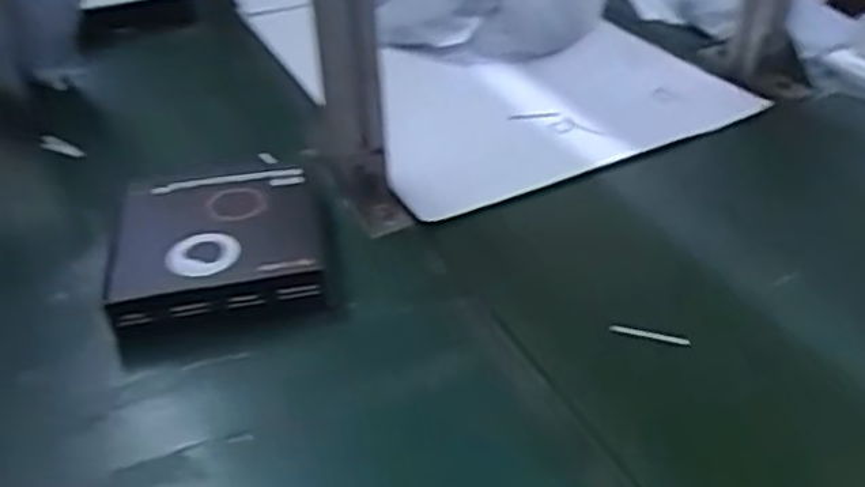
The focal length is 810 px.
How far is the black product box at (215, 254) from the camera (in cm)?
61.9
